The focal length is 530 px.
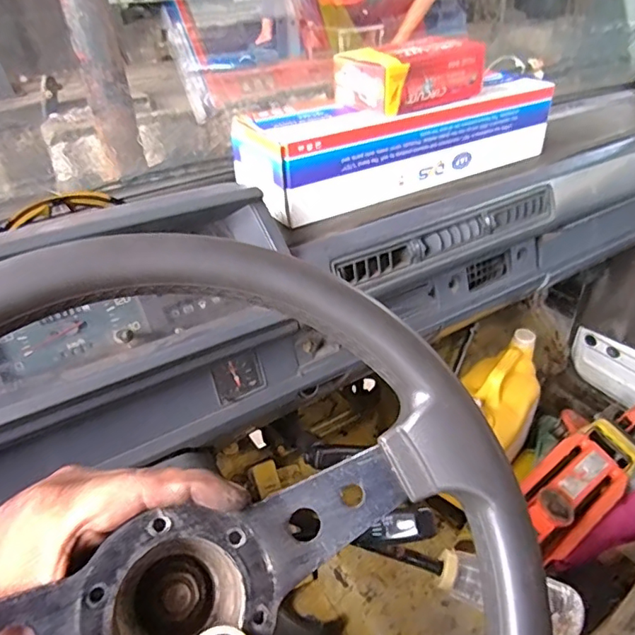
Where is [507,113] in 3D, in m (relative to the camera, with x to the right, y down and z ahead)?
(0.235, -0.252, 0.650)

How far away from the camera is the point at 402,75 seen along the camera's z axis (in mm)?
545

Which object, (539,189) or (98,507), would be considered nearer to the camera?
(98,507)

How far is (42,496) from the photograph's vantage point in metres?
0.232

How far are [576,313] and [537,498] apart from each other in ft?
2.098

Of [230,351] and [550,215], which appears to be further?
[550,215]

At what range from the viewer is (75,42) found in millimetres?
1667

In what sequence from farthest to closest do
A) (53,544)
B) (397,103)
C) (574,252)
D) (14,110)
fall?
(14,110) → (574,252) → (397,103) → (53,544)

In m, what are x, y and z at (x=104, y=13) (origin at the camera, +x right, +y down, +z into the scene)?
(-0.673, -0.961, 1.661)

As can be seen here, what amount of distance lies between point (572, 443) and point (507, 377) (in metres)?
0.160

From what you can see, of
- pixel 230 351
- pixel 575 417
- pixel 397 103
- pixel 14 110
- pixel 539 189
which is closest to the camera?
pixel 230 351

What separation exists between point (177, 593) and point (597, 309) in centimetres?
125.3

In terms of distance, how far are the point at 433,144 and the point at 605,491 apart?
68.1 cm

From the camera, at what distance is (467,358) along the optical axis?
1305 mm

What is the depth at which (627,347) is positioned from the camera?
4.126 ft

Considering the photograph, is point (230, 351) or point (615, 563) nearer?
point (230, 351)

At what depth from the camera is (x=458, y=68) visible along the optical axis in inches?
23.00

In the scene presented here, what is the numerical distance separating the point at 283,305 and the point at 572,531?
0.792 m

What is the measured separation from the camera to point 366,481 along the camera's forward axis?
0.261 m

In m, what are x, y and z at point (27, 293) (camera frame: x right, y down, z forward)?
(-0.124, -0.010, 0.226)

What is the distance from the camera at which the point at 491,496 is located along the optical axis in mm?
247

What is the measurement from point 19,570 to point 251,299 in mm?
154

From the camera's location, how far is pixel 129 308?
480mm
